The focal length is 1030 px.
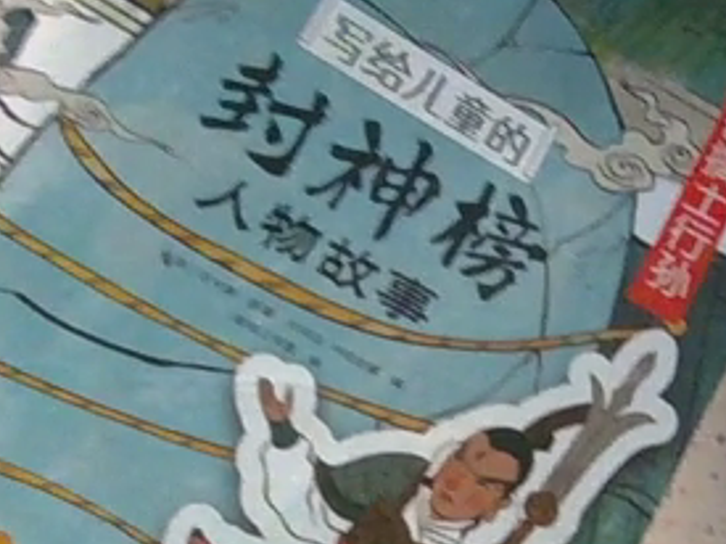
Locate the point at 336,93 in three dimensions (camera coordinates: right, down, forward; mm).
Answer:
(-5, -37, 217)

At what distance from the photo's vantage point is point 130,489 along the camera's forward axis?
214mm

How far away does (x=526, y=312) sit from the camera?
0.724 feet

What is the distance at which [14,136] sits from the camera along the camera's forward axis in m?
0.21

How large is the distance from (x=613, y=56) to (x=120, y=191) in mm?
109

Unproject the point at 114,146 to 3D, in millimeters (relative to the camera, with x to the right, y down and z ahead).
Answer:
(-48, -25, 212)

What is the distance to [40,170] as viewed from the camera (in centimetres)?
21.1

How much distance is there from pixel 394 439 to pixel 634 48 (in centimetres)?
10.1

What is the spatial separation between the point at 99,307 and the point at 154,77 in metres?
0.05

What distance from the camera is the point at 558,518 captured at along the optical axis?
0.696 ft

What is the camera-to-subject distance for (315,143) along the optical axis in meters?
0.22

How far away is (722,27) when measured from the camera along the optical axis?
0.732 ft

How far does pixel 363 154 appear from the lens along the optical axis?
217 mm

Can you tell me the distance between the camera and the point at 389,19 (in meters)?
0.22

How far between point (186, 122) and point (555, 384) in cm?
9.4

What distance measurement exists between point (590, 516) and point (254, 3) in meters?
0.13

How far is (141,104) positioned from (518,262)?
0.275 ft

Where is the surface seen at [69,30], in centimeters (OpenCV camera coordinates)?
(-5.7, -4.8, 21.0)
